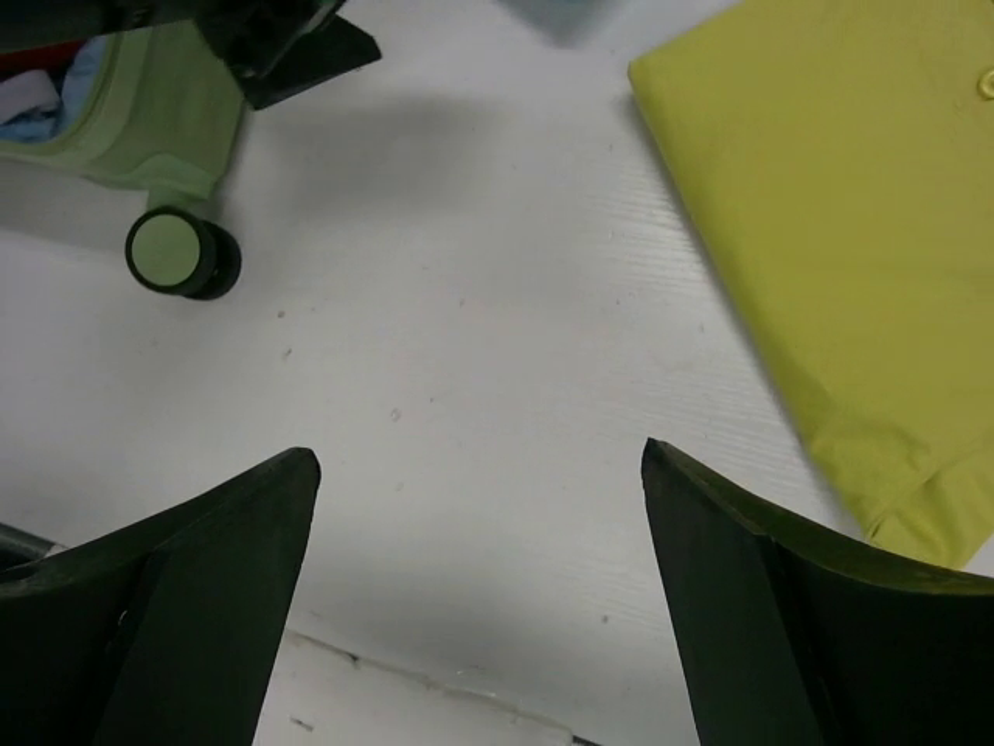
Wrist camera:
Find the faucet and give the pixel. I can't find the faucet in this picture.
